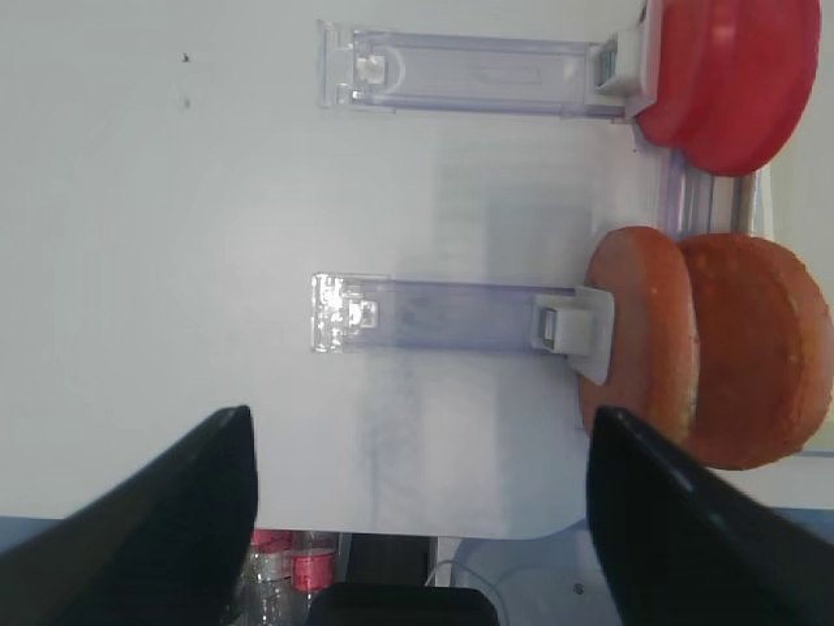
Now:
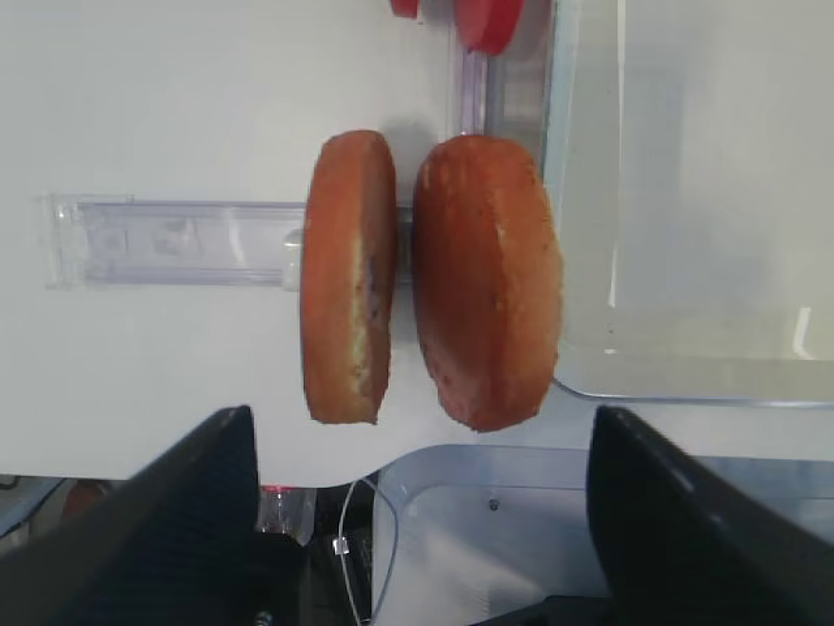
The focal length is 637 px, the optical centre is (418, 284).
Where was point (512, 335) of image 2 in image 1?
[802, 381]
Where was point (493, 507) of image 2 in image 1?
[578, 591]
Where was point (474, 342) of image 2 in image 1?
[749, 391]
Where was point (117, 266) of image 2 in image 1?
[369, 335]
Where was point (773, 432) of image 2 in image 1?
out of view
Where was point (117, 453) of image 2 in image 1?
[342, 506]
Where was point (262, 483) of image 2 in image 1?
[471, 536]
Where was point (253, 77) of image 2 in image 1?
[502, 185]
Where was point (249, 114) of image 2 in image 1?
[495, 213]
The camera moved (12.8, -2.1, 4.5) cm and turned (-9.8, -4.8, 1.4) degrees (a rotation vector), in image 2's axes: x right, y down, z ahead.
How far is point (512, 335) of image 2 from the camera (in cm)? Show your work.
Match in image 1: (802, 381)
Lens distortion: small
Corrected for the turn = (802, 381) rotated by (9.8, 4.8, -1.4) degrees = (875, 263)
Parallax in x = 875 - 512 = 363 px
Pixels from centre = 875 - 418 = 457 px
Depth = (focal length · move right - pixels from centre · move ahead) / parallax = (637 · 12.8 - 457 · 4.5) / 363 = (8153.6 - 2056.5) / 363 = 6097.1 / 363 = 16.8 cm
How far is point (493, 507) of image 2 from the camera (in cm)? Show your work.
Match in image 1: (578, 591)
Lens distortion: small
Corrected for the turn = (578, 591) rotated by (9.8, 4.8, -1.4) degrees = (630, 467)
Parallax in x = 630 - 493 = 137 px
Pixels from centre = 630 - 418 = 212 px
Depth = (focal length · move right - pixels from centre · move ahead) / parallax = (637 · 12.8 - 212 · 4.5) / 137 = (8153.6 - 954) / 137 = 7199.6 / 137 = 52.6 cm
